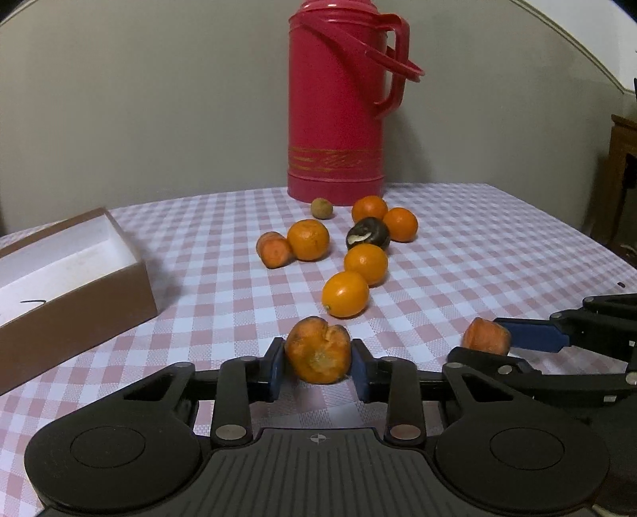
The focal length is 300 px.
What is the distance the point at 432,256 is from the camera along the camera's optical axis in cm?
28.3

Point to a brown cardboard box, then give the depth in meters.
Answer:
[80, 302], 0.146 meters

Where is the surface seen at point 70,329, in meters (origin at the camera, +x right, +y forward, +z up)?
(-0.165, 0.144, -0.037)

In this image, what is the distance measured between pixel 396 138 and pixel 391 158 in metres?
0.042

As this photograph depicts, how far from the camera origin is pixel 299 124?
0.379 m

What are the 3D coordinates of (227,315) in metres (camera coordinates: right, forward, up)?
(-0.064, 0.203, -0.029)

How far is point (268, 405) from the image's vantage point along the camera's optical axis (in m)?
0.141

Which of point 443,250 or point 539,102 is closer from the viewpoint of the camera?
point 443,250

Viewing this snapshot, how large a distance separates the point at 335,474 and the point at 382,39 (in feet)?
1.500

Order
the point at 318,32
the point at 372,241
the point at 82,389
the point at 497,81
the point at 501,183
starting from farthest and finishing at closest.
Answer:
1. the point at 501,183
2. the point at 497,81
3. the point at 318,32
4. the point at 372,241
5. the point at 82,389

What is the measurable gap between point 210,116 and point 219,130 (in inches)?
1.24

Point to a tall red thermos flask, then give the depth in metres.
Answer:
(338, 103), 0.341 metres

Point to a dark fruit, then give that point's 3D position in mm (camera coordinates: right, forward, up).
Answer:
(368, 234), at (45, 260, 35)

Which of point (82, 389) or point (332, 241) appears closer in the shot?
point (82, 389)

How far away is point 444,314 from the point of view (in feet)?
0.674

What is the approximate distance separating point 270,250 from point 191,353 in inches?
4.51

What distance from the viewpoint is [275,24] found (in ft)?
1.222

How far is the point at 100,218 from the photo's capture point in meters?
0.295

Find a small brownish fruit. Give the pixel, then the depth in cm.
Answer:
[321,207], 35.3 cm

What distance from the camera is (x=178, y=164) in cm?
46.3

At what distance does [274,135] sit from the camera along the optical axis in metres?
0.478
